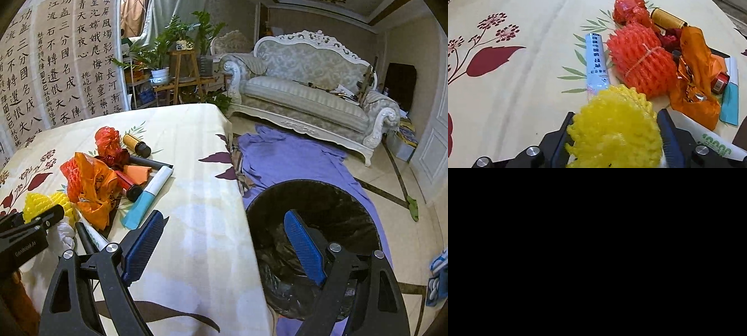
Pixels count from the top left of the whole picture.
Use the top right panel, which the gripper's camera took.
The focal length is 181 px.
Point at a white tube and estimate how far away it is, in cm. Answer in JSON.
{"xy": [595, 61], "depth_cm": 18.5}
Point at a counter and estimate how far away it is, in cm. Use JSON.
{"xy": [497, 109], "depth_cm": 14.4}
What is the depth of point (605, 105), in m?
0.094
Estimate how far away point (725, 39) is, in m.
0.256
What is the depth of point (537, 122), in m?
0.142
